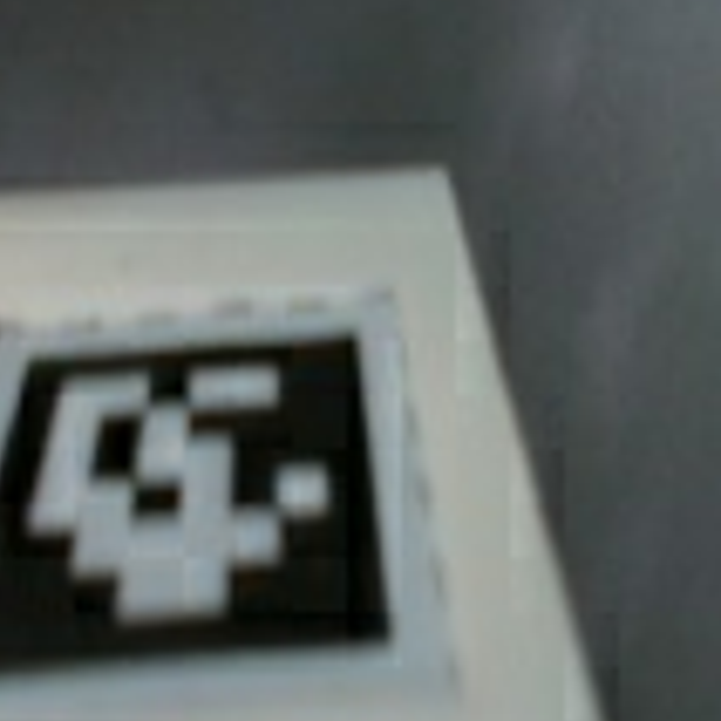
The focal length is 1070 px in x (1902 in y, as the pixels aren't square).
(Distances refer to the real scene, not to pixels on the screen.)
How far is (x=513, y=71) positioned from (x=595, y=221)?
0.02 m

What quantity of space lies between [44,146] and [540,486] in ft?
0.28

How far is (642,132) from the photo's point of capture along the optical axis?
16.6 centimetres

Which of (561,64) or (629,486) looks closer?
(561,64)

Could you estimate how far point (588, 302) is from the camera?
0.564 feet

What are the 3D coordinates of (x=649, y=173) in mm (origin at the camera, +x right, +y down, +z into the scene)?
(45, -16, 168)

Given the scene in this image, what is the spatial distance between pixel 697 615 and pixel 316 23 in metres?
0.09

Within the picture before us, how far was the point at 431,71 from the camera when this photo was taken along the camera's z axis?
0.16 metres

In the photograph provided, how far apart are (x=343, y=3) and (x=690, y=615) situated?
3.47 inches

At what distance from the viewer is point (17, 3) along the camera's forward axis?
144mm

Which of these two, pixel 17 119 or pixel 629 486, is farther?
pixel 629 486

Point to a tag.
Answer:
(166, 513)

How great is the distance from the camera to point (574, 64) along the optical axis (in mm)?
162

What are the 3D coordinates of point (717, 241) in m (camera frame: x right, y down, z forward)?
(0.056, -0.011, 0.173)

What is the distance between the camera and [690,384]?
179 millimetres

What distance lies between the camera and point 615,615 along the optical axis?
0.19 m

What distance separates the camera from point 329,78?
6.11 inches
